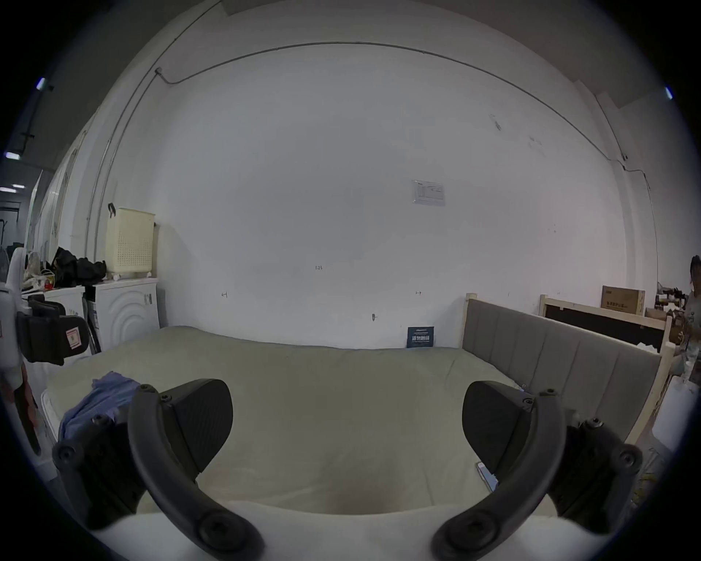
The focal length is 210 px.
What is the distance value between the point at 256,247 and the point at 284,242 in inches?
7.38

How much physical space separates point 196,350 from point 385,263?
3.860ft

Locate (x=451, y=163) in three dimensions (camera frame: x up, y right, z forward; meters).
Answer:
(0.809, 0.693, 1.182)

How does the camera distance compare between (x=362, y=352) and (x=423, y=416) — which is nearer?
(x=423, y=416)

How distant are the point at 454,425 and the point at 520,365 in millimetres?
398

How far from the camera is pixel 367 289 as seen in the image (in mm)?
1215

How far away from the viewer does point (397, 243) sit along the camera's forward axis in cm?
120.6

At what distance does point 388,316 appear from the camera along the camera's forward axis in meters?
1.225

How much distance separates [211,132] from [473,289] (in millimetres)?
2282

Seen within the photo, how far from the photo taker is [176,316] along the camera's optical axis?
119.9 cm

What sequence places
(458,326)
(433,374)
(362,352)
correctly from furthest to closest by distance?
(458,326) > (362,352) > (433,374)

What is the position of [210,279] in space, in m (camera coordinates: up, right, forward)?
(0.011, -0.940, 1.193)

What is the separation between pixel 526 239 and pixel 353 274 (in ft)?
4.547

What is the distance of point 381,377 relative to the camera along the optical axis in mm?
818

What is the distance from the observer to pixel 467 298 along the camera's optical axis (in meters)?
1.178

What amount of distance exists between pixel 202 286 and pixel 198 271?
0.375 ft

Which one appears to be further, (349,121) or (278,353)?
(349,121)

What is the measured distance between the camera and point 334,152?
3.817 ft

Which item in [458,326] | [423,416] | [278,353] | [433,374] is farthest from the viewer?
[458,326]

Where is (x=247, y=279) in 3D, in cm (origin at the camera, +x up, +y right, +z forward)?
(0.8, -64.4, 119.8)

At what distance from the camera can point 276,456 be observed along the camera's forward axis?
365 millimetres

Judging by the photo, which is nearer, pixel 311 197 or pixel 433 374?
pixel 433 374

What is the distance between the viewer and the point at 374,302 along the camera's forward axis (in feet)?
4.002
